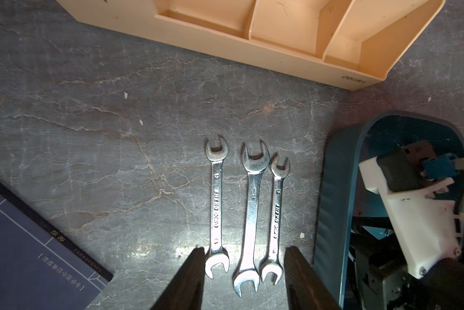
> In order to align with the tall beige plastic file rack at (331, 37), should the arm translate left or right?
Should be right.
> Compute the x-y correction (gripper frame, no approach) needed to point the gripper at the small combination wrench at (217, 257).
In the tool frame, pointing the fingers straight at the small combination wrench at (217, 257) calls for a shift of 3.3 centimeters left and 11.2 centimeters down.
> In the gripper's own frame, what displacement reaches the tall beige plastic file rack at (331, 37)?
The fingertips will meet the tall beige plastic file rack at (331, 37) after a gripper-frame move of 8.5 centimeters right, 10.1 centimeters up and 14.5 centimeters forward.
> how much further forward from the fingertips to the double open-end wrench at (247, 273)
I'd say 7.5 centimeters.
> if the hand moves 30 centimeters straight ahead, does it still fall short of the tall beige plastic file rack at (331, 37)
no
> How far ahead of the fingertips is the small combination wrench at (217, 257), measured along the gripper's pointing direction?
The small combination wrench at (217, 257) is 7.8 centimeters ahead.
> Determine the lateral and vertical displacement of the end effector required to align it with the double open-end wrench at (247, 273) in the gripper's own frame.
The sideways and vertical offset from the gripper's axis to the double open-end wrench at (247, 273) is 0.3 centimeters right and 13.7 centimeters down.
